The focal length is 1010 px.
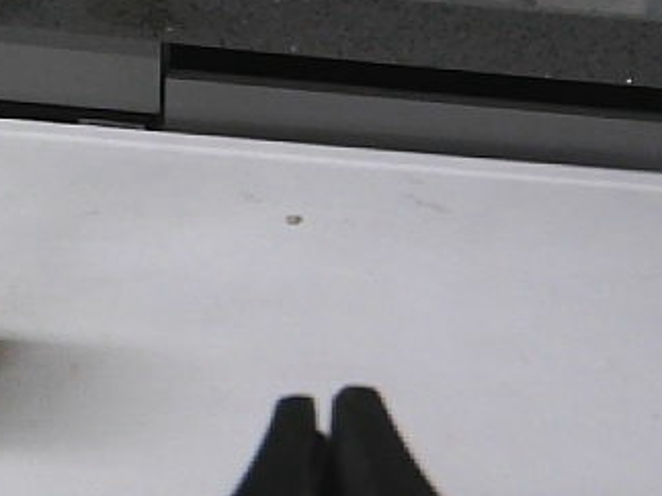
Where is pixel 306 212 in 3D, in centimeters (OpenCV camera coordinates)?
(-1.3, -1.9, 52.1)

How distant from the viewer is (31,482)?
1.125ft

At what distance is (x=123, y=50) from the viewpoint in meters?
0.570

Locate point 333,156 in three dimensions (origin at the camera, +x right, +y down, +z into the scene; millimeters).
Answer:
(1, -52, 577)

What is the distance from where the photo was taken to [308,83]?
59.3 cm

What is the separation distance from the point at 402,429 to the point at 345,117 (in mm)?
252

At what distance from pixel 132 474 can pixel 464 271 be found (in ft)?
0.652

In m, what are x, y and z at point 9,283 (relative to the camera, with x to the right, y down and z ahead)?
(-0.140, 0.015, 0.442)

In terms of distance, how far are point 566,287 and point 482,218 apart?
7.0 cm

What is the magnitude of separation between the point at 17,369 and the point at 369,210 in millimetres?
207

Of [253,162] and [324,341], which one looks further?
[253,162]

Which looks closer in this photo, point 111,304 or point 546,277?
point 111,304

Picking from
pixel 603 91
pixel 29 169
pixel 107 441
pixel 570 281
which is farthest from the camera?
pixel 603 91

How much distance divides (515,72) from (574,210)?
0.083 meters

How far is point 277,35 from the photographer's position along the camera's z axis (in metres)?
0.548

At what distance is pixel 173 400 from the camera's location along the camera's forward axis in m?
0.386

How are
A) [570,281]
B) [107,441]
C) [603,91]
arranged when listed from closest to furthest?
[107,441]
[570,281]
[603,91]

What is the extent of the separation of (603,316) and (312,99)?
0.711ft

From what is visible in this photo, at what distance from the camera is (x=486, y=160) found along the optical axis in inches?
23.34

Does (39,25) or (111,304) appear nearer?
(111,304)

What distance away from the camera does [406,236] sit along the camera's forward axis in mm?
508

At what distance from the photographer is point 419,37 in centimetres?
54.7

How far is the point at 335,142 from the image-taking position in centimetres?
59.8
